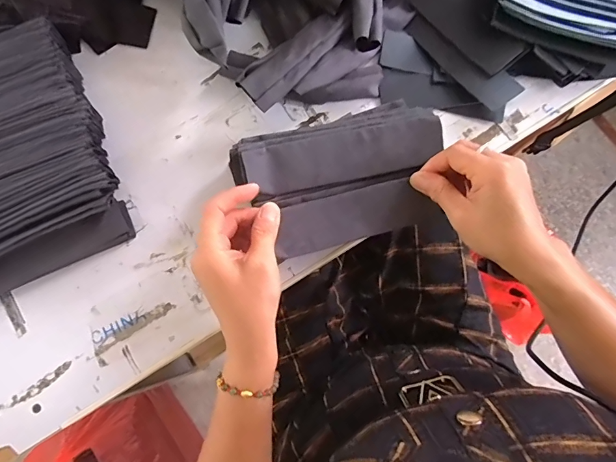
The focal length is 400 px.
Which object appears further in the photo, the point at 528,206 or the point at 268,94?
the point at 268,94

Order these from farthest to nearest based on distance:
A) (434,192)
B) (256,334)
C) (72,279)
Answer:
(72,279)
(434,192)
(256,334)

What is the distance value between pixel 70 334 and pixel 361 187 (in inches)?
12.34

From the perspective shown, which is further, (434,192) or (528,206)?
(434,192)

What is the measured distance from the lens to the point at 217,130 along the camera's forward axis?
44.1 centimetres

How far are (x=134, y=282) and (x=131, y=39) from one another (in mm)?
285

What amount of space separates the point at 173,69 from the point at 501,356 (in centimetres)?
54.3

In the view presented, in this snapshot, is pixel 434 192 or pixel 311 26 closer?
pixel 434 192

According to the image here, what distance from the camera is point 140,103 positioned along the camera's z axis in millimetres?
449

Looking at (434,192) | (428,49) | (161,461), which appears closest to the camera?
(434,192)

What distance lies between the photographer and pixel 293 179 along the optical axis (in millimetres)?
373

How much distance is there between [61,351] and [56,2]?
1.146 feet

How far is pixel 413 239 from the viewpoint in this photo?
0.540 meters

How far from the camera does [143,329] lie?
1.280ft

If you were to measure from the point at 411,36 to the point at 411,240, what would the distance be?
249 mm

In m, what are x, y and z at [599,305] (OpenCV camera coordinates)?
(0.244, 0.063, 0.332)

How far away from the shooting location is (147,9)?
476 millimetres

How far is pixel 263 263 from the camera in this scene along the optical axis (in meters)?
0.318

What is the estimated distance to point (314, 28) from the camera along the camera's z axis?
16.55 inches

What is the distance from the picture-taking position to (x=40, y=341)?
38.7 cm

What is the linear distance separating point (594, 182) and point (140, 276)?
136.3 cm

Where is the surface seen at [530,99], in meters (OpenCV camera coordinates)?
(0.252, -0.148, 0.454)

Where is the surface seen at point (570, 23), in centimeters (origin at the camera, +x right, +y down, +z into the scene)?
(27.9, -21.9, 42.8)
